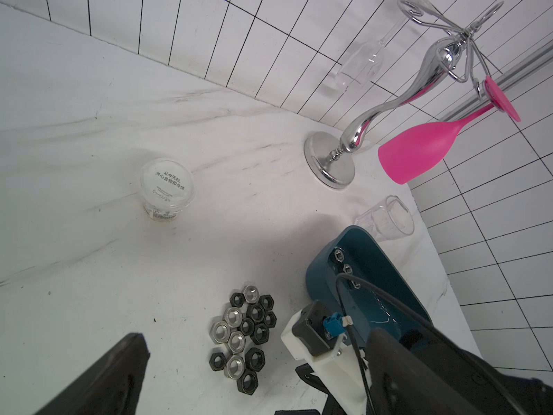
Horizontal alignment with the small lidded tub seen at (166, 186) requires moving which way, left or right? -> Left
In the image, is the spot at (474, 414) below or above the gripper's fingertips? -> Below
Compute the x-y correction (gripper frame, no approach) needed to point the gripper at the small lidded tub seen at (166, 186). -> 0.104 m to the left / 0.021 m down
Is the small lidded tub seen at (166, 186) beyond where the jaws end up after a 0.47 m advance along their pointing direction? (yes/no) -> No
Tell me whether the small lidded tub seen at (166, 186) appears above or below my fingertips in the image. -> Above
